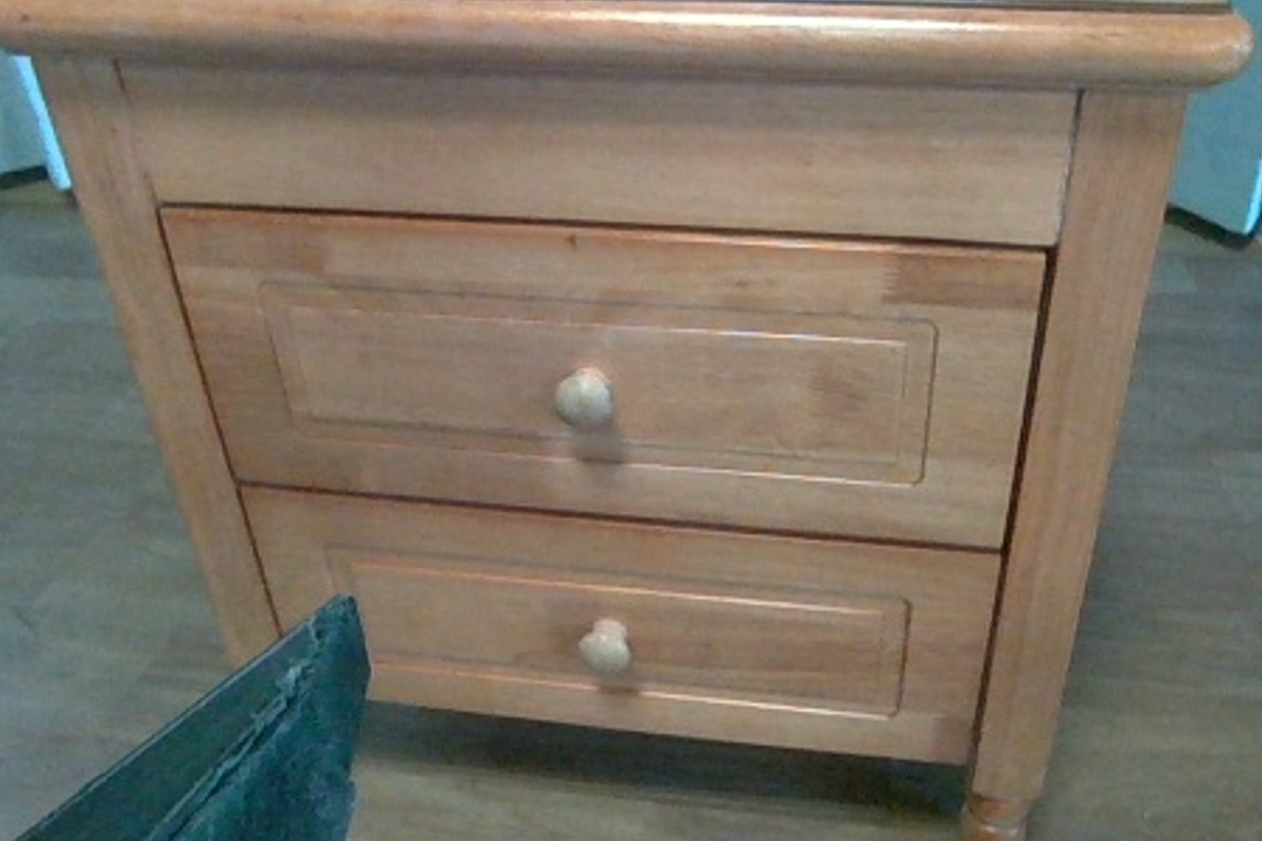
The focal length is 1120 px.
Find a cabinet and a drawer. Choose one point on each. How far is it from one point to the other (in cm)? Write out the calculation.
Cabinet: pixel (1049, 530), depth ≈ 49.1 cm
Drawer: pixel (737, 375), depth ≈ 47.4 cm
Gap in the image plane ≈ 15.4 cm
Depth gap = 49.1 - 47.4 = 1.7 cm
Distance = √(gap in the image plane² + depth gap²) = √(15.4² + 1.7²) = 15.5 cm
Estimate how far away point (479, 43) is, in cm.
40.6
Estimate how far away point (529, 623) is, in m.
0.568
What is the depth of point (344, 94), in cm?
43.4
